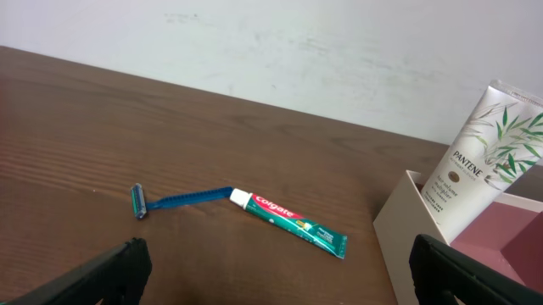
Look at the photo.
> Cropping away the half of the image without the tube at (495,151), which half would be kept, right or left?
Right
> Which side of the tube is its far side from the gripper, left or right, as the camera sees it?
Right
